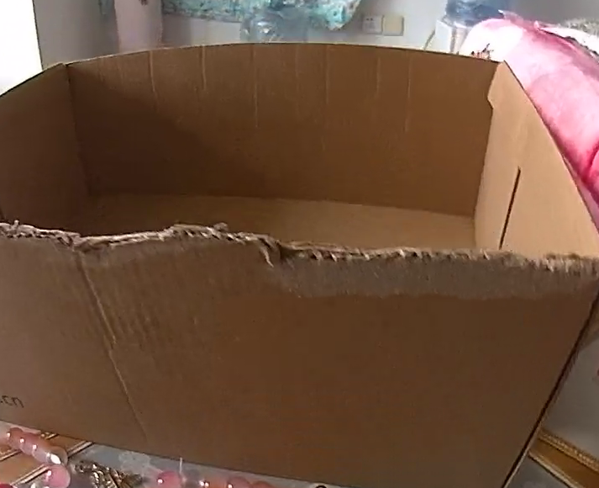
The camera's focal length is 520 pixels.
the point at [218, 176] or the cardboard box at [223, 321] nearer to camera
Of the point at [218, 176] and the cardboard box at [223, 321], the camera is closer to the cardboard box at [223, 321].

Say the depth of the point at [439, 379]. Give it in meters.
From where the picture was taken, the point at [439, 379] is about 0.142 m away.

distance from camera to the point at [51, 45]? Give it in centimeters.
Looking through the camera, the point at [51, 45] is about 168.2 cm away.

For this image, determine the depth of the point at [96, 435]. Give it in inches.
The range from the camera to the point at [96, 435] is 7.8 in.

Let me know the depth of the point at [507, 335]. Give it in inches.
The camera is separated from the point at [507, 335] by 5.0 in.

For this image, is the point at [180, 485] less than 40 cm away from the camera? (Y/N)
Y

